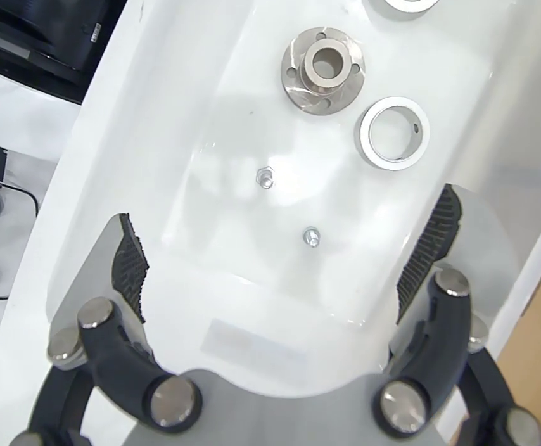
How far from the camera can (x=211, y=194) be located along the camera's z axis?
0.719 ft

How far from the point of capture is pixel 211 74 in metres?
0.201

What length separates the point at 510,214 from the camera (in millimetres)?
148

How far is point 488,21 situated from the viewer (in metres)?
0.189

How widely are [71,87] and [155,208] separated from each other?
579mm

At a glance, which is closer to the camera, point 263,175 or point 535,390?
point 263,175

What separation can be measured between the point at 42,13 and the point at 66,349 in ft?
2.503

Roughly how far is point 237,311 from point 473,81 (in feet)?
0.796

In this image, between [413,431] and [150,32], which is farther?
[150,32]

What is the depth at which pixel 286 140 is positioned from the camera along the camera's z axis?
0.210 m

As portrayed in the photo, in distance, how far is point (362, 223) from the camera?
0.728 ft

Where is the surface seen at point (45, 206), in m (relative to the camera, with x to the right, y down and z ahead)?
(-0.157, -0.011, 0.222)

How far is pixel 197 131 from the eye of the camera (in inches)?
8.26

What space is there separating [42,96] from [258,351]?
61.6cm

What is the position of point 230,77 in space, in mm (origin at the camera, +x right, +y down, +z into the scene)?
(-28, -98, 202)

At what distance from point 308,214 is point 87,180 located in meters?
0.154

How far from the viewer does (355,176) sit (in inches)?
8.44

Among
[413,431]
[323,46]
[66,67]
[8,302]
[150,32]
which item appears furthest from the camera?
[66,67]

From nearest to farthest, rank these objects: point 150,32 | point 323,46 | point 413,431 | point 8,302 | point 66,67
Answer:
point 413,431, point 323,46, point 150,32, point 8,302, point 66,67

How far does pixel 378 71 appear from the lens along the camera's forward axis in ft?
0.651

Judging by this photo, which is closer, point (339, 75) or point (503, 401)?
point (503, 401)

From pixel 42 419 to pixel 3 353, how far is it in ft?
0.776

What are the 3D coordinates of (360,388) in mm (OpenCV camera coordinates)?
(18, 33, 62)
